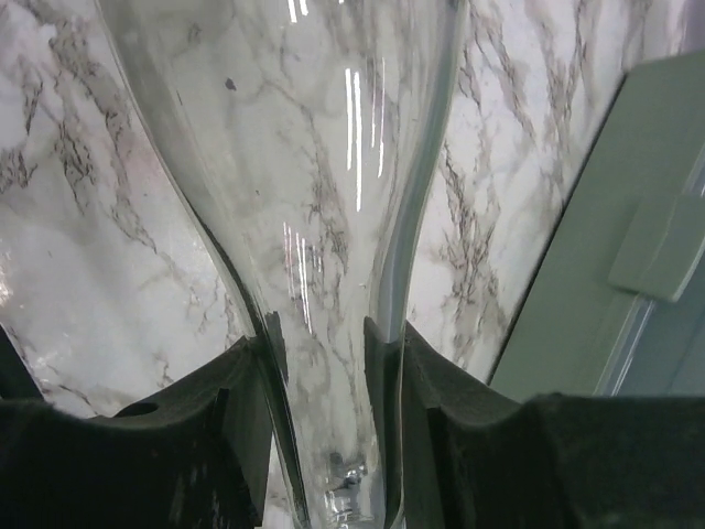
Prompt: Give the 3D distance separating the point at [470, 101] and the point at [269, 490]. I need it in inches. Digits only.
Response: 13

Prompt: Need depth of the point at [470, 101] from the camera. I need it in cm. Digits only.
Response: 35

